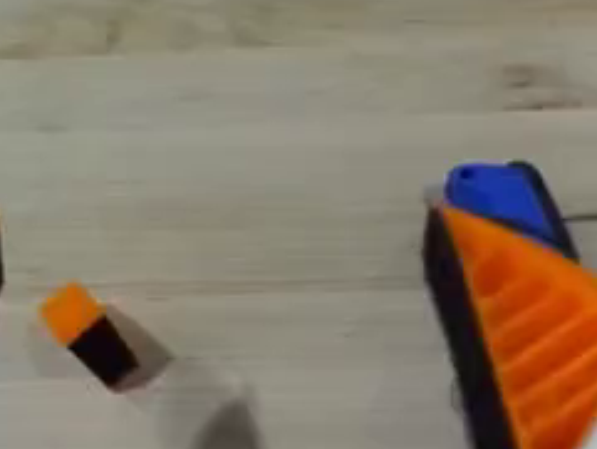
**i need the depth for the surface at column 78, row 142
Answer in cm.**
46.2 cm

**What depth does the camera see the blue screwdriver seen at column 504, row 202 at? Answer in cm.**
41.0 cm

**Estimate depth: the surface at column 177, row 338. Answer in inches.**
16.7 in

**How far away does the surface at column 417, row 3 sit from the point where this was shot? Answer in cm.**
48.9 cm

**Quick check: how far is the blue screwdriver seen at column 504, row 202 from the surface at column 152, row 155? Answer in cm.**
17.3 cm

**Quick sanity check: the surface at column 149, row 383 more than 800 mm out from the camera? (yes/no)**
no

